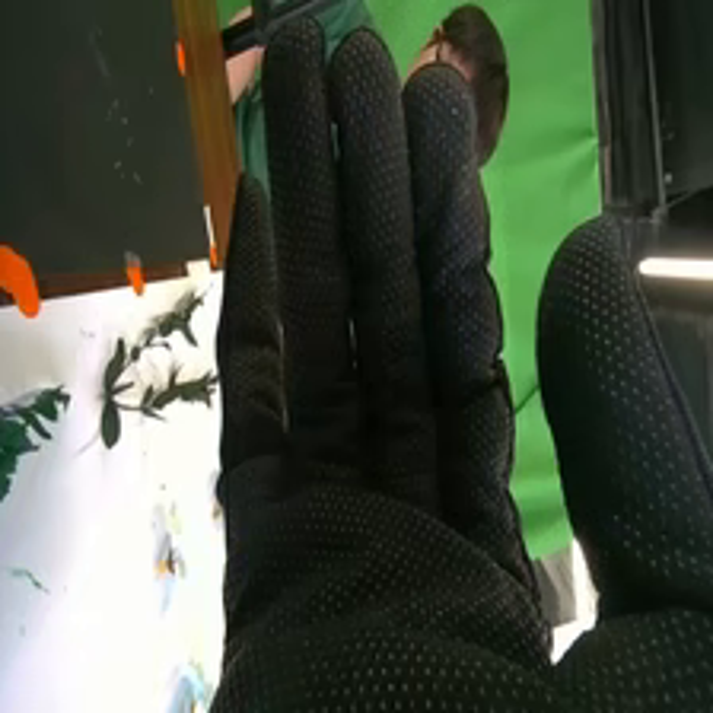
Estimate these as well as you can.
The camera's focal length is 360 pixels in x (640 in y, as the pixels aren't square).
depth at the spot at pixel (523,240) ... 1.36 m
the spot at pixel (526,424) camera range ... 1.37 m
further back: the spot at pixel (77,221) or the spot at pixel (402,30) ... The spot at pixel (402,30)
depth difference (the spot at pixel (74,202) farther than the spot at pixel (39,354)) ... 0.03 m
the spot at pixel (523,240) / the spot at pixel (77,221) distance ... 1.41 m
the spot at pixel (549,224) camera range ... 1.35 m
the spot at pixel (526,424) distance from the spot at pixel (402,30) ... 0.97 m
